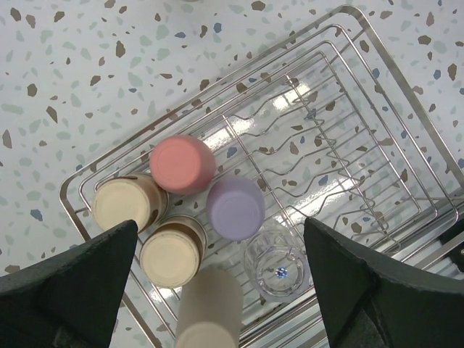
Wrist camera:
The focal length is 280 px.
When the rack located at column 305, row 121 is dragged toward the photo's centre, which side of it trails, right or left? right
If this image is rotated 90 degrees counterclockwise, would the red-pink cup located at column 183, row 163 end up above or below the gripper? below
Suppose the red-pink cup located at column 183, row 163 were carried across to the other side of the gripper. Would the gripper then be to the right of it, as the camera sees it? no
